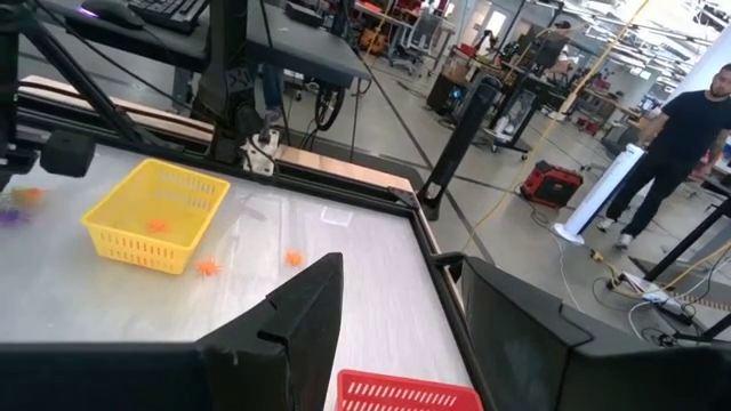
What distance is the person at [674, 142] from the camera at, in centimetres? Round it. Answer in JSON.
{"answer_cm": 273}

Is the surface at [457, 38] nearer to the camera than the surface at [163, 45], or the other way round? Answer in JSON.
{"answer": "surface at [163, 45]"}

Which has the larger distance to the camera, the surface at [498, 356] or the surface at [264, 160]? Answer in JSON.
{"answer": "surface at [264, 160]"}

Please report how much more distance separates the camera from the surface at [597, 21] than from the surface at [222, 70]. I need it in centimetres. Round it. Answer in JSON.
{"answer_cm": 360}

